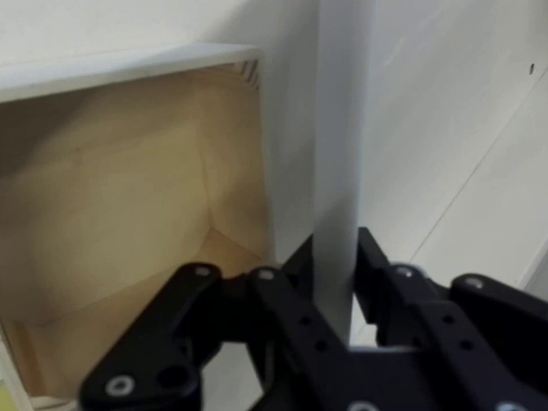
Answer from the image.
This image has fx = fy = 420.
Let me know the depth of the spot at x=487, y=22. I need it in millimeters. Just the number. 424
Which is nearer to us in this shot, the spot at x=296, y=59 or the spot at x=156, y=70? spot at x=156, y=70
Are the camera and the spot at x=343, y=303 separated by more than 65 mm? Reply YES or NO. YES
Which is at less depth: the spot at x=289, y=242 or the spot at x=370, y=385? spot at x=370, y=385
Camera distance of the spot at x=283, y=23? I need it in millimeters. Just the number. 260
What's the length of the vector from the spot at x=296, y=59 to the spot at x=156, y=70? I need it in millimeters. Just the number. 135
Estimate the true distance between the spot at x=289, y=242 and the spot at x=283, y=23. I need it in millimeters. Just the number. 158
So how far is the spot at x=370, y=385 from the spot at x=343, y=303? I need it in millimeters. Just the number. 30
